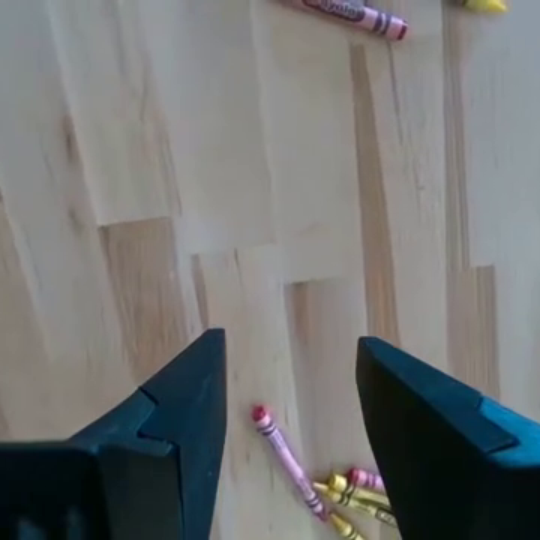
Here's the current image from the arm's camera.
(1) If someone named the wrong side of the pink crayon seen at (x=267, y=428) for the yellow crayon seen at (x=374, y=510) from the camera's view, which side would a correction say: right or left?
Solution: Right
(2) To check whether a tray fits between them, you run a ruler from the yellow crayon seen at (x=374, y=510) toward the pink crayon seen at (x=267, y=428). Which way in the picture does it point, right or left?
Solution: Left
